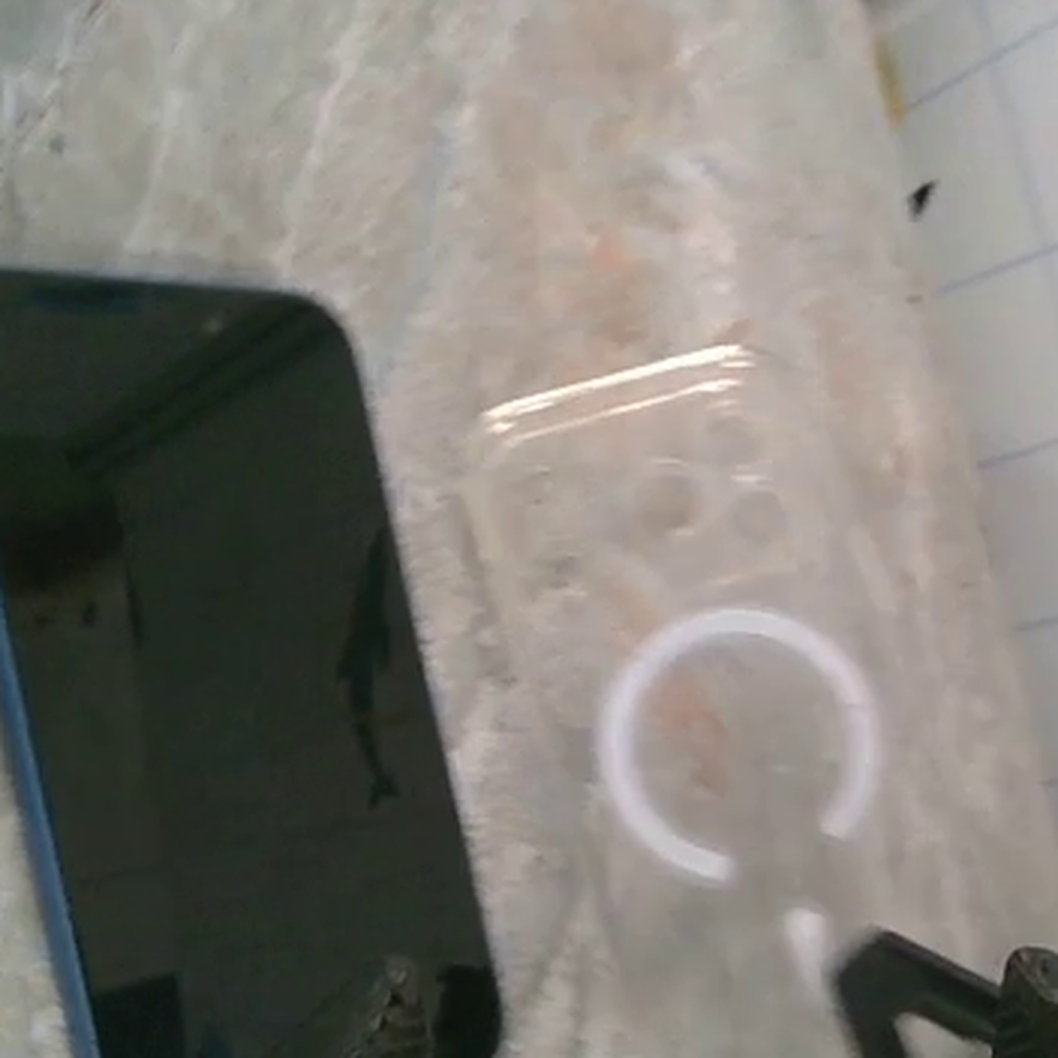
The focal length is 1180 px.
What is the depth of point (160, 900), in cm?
17.3
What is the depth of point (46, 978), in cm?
16.8
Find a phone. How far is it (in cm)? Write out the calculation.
Location: (169, 494)
Edge pixels: (3, 731), (417, 639)
Span in pixels = sqrt((417 - 3)**2 + (731 - 639)**2) = 424 px
Physical span ~ 6.9 cm
Depth = focal length * physical span / span in pixels = 1180 * 6.9 / 424 = 19.2 cm
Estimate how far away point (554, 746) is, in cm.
25.0
